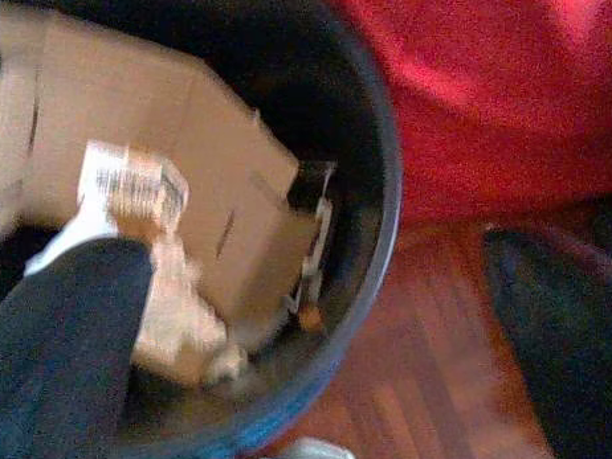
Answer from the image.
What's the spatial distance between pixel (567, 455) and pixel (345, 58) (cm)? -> Roughly 25.5 centimeters
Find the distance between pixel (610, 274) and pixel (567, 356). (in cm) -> Roughly 1.3 centimeters
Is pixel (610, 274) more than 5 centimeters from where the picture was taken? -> Yep
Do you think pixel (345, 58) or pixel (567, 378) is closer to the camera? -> Pixel (567, 378)
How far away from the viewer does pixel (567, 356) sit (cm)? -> Roughly 7.6 centimeters
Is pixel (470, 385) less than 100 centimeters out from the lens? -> Yep
